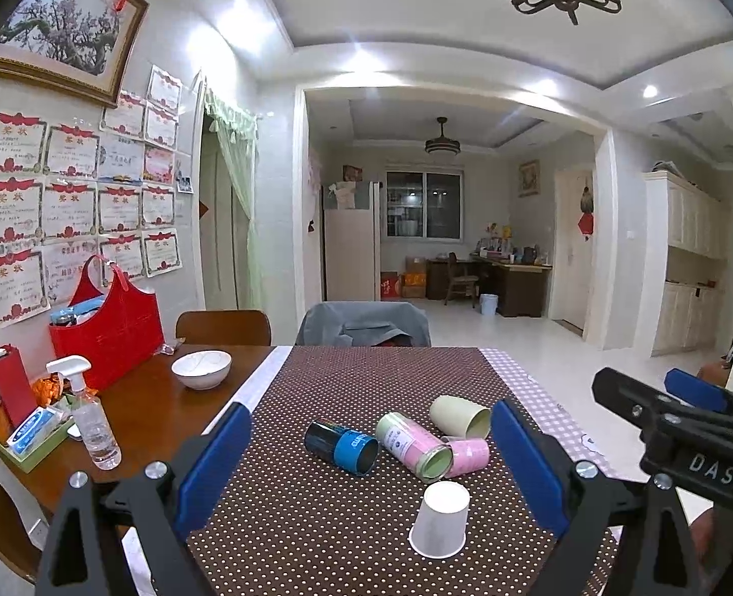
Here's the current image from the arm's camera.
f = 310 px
pixel (235, 282) vs pixel (170, 152) nearer - pixel (170, 152)
nearer the camera, pixel (248, 207) or pixel (386, 216) - pixel (248, 207)
distance between pixel (235, 282) and pixel (162, 334) - 5.1 ft
pixel (278, 263) z distance from camera - 8.3 ft
Euclidean distance pixel (278, 263) to pixel (206, 195) - 2.8 ft
direct distance pixel (170, 152)–pixel (248, 207) - 3.5 ft
depth at pixel (206, 195) - 7.3 ft
pixel (162, 334) depth estimate - 3.1 ft
